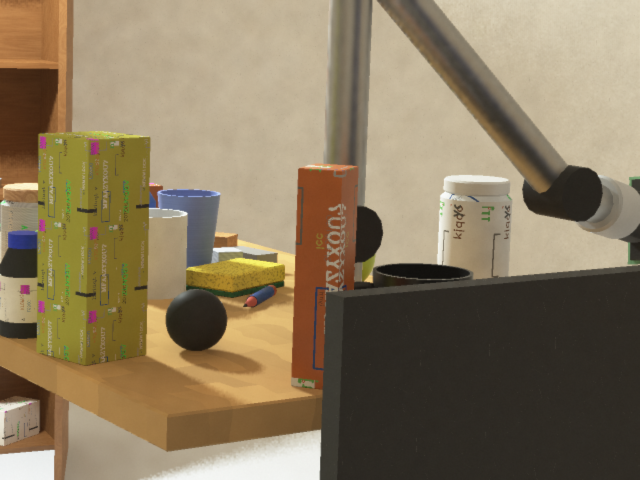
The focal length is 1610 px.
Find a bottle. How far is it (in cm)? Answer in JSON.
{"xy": [19, 286], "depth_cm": 149.4}
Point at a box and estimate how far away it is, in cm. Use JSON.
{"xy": [321, 260], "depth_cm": 133.0}
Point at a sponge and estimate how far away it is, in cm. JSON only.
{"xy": [235, 277], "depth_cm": 174.2}
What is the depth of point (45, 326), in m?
1.43
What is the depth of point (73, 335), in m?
1.41
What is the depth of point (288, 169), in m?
4.09
